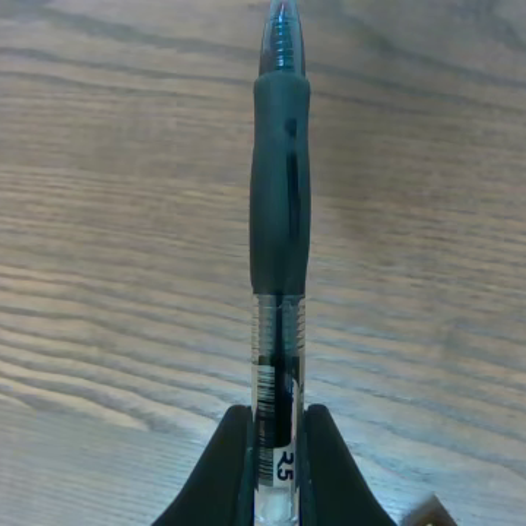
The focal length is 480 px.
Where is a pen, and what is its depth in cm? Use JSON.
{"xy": [281, 86], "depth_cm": 8.5}
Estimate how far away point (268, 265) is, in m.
0.084
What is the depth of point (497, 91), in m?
0.248
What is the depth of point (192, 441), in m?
0.261
